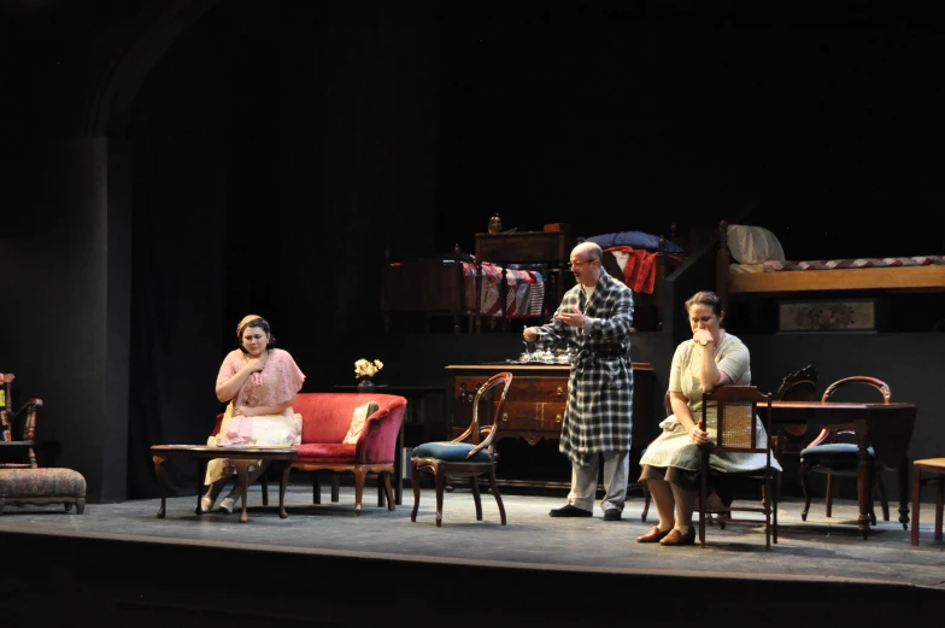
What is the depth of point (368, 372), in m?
9.688
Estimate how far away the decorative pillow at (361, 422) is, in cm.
847.3
